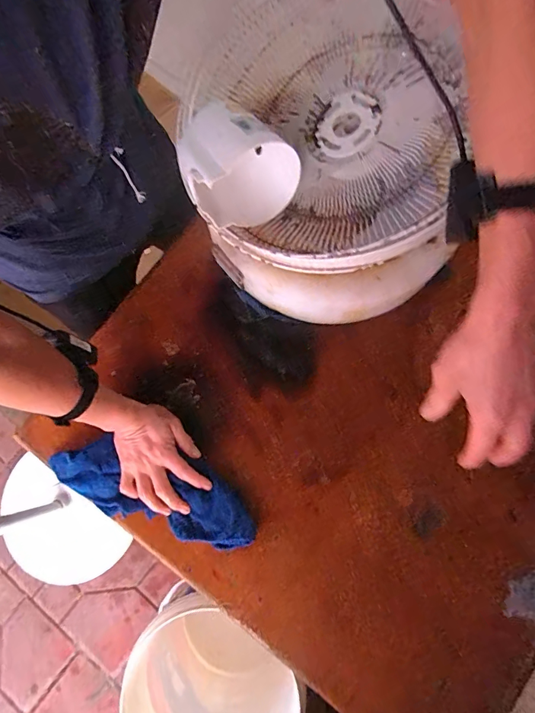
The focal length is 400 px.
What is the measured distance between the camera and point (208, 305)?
27.16 inches

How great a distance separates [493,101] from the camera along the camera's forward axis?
27.2 centimetres

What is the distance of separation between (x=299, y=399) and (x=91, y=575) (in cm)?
76.8

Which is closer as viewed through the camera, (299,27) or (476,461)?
(476,461)

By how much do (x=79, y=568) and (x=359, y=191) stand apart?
1.067m

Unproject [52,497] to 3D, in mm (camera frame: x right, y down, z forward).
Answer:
(-531, 349, 985)

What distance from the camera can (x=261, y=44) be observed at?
612 mm

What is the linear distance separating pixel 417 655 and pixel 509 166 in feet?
2.042

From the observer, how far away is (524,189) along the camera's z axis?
11.05 inches

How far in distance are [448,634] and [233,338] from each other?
53.8 cm

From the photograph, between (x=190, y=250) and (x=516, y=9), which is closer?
(x=516, y=9)

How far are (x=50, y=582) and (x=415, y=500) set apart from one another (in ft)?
3.069

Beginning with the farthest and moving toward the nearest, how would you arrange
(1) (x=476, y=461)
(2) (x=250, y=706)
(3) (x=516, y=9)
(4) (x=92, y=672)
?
(4) (x=92, y=672)
(2) (x=250, y=706)
(1) (x=476, y=461)
(3) (x=516, y=9)

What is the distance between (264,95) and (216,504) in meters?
0.634

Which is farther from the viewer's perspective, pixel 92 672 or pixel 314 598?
pixel 92 672

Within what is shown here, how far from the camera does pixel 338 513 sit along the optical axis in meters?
0.603

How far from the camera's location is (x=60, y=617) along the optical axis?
101.1 centimetres

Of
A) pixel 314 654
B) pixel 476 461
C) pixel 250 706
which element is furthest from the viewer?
pixel 250 706

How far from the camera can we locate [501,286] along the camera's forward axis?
1.004ft

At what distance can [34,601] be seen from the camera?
3.356ft

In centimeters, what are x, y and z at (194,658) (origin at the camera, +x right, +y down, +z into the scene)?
(-16.9, 69.8, 92.3)

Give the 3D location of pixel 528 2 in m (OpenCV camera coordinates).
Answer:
(0.154, -0.210, 0.236)

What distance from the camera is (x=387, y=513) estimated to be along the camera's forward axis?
1.963 feet
